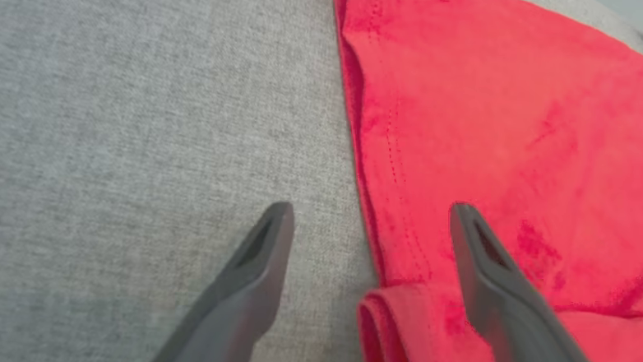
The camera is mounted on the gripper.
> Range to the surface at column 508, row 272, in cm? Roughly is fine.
8cm
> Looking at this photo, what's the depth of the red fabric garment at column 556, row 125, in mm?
182mm
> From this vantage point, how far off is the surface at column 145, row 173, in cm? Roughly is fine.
11cm
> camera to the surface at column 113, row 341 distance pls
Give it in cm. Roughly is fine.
10cm
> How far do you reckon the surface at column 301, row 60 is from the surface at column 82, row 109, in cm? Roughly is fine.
7cm
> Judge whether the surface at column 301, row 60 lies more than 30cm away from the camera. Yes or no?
no
